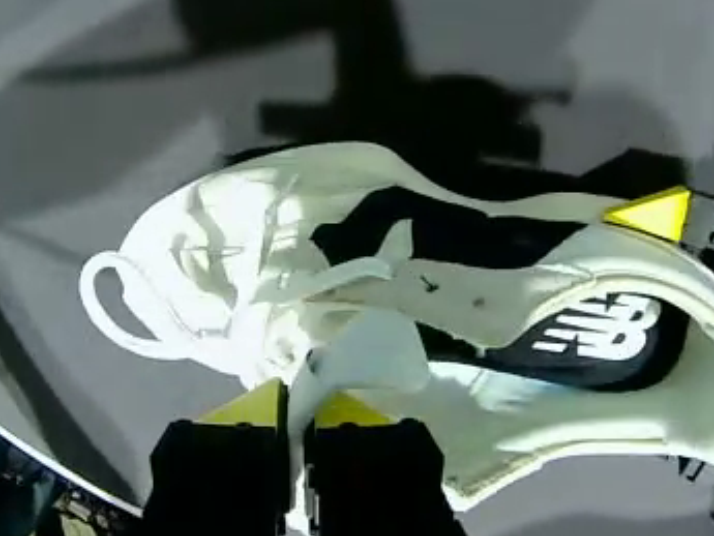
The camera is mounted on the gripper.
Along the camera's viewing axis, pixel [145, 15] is 20 cm out.
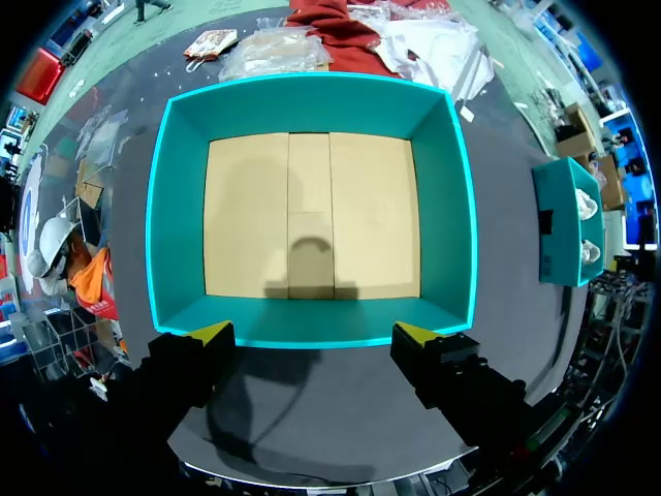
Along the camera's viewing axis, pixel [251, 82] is 19 cm out.
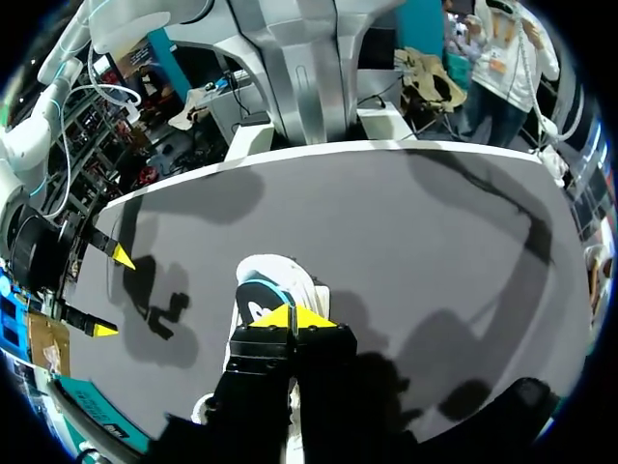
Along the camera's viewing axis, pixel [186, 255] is 33 cm out.
